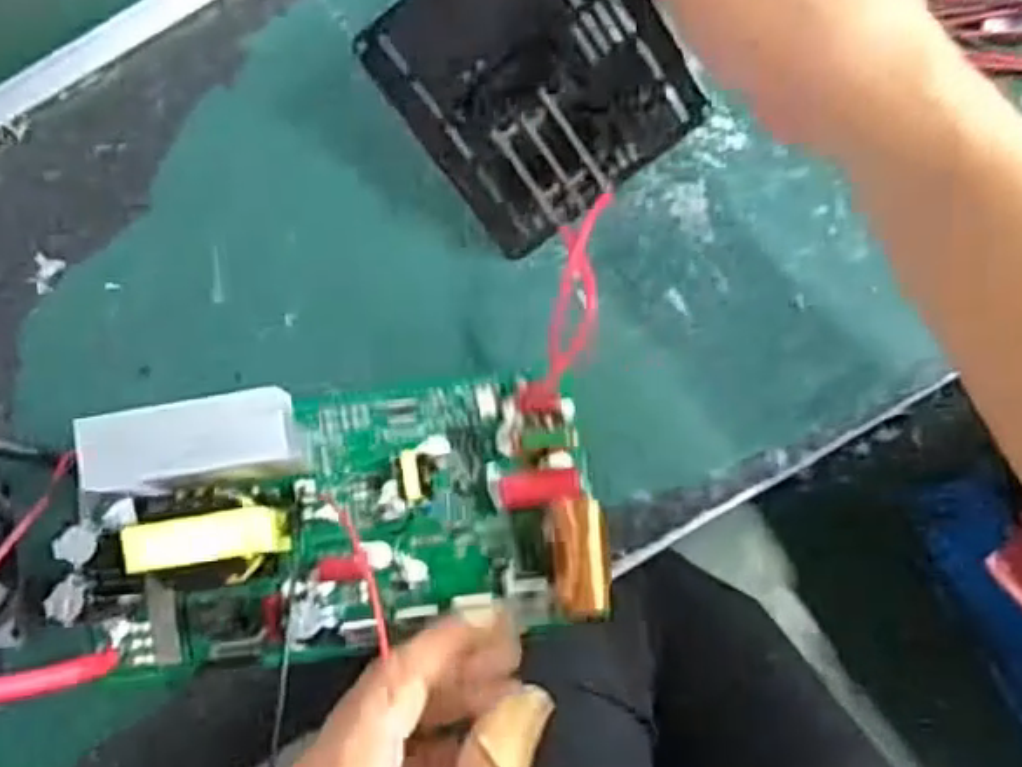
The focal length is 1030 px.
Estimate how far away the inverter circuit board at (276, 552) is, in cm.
35.6
